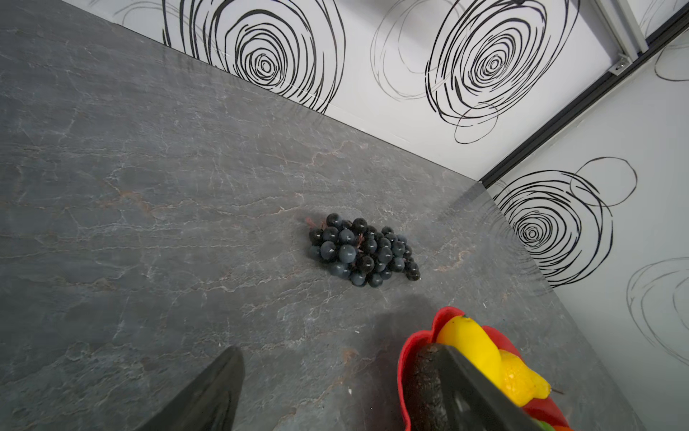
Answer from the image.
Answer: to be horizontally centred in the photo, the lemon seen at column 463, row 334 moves left.
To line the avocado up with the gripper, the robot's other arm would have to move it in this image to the left.
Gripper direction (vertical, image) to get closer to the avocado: down.
